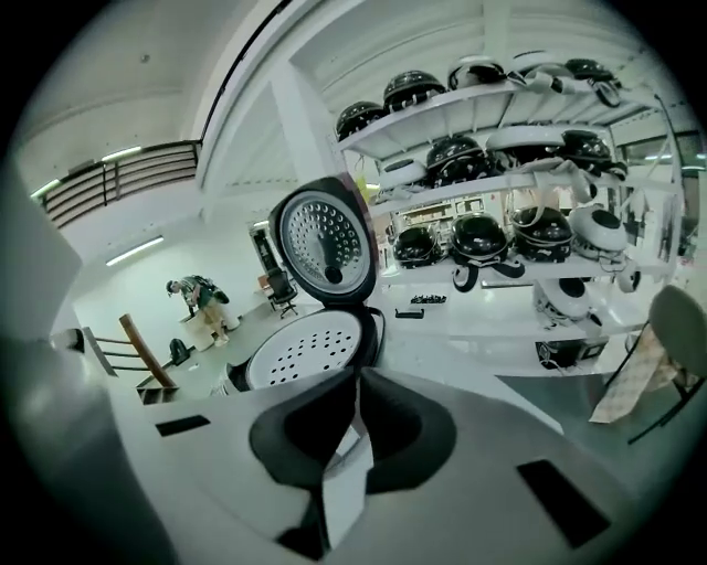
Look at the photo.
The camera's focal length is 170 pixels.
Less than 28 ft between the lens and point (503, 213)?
yes
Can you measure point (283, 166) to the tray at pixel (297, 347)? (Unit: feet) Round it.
11
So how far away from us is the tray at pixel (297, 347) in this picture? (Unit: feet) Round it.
1
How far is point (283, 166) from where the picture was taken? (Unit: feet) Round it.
8
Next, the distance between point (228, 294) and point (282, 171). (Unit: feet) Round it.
10
